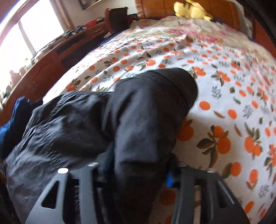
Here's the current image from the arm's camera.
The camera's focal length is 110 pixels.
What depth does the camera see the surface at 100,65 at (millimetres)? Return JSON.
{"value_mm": 290}

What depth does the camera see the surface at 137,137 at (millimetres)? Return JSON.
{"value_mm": 74}

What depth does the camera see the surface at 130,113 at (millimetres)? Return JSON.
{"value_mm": 84}

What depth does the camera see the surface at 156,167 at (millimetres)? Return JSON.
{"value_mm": 67}

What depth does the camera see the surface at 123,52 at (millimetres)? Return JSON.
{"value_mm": 304}

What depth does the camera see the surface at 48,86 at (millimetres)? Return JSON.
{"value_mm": 736}

